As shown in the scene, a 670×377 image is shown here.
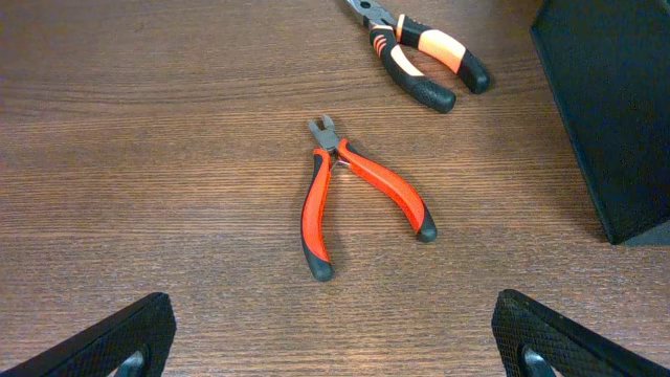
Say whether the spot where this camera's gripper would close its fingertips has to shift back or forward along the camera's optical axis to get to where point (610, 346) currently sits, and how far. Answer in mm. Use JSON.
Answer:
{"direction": "back", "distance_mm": 33}

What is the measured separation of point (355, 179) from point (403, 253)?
5.6cm

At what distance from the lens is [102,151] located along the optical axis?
242 millimetres

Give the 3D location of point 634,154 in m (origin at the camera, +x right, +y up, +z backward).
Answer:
(0.146, 0.017, -0.165)

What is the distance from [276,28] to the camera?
11.57 inches

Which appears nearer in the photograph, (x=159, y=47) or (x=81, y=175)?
(x=81, y=175)

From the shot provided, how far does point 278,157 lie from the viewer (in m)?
0.23

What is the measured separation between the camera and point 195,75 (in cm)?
27.3

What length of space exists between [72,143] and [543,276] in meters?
0.32

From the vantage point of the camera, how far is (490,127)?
0.23 meters

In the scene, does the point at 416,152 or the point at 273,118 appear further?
the point at 273,118

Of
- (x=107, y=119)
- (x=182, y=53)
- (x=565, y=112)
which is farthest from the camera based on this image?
(x=182, y=53)

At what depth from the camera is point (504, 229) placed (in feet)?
0.63

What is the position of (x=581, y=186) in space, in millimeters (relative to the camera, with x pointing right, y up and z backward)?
(148, 2, -202)

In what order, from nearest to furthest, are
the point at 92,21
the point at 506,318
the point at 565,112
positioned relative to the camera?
the point at 506,318, the point at 565,112, the point at 92,21

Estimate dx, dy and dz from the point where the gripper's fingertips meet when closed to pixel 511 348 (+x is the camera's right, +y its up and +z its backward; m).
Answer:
(0.046, -0.007, 0.009)

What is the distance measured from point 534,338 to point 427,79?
0.621ft

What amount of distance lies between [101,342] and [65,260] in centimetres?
18.1

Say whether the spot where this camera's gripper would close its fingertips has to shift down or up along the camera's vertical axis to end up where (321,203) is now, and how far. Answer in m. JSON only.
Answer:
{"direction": "up", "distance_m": 0.025}

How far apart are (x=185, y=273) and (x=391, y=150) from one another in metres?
0.15

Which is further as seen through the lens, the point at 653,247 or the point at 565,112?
the point at 565,112

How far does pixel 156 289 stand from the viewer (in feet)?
0.63

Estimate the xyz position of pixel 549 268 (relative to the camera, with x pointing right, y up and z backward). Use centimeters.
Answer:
(11.5, -4.3, -18.1)

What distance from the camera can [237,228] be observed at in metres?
0.21

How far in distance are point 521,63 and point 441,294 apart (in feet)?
0.61

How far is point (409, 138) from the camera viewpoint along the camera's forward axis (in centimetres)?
22.8

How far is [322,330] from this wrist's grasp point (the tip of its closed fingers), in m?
0.09
